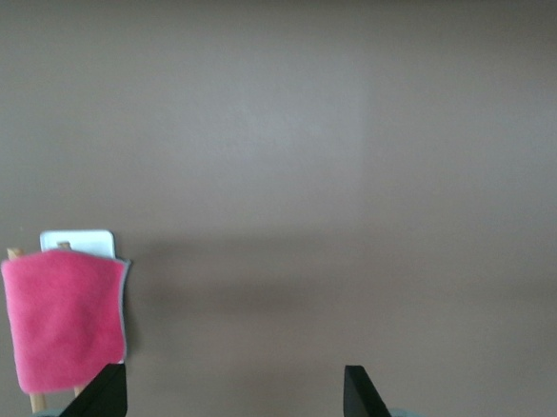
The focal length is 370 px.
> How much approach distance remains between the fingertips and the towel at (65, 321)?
0.296 m
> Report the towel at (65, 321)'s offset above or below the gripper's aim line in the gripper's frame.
0.077 m down
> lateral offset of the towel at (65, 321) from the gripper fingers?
0.239 m left
